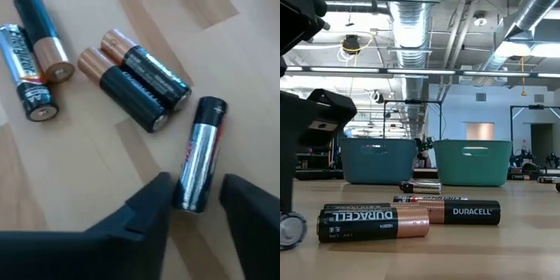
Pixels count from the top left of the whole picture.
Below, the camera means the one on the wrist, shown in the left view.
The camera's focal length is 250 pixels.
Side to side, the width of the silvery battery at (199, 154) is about 1 cm.
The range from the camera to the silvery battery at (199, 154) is 9 cm.
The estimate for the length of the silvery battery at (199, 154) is 4 cm.
